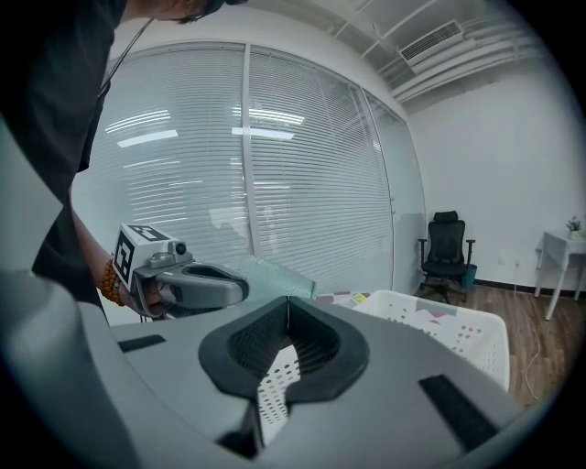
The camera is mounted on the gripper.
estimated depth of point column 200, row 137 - 0.464 meters
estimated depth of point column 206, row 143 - 0.476 meters
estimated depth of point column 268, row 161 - 0.589 meters
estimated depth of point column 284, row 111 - 0.613 meters
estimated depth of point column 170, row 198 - 0.433 meters
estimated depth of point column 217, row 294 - 0.127 meters
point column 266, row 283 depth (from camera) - 0.150 meters
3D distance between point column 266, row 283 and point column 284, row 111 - 0.849 meters
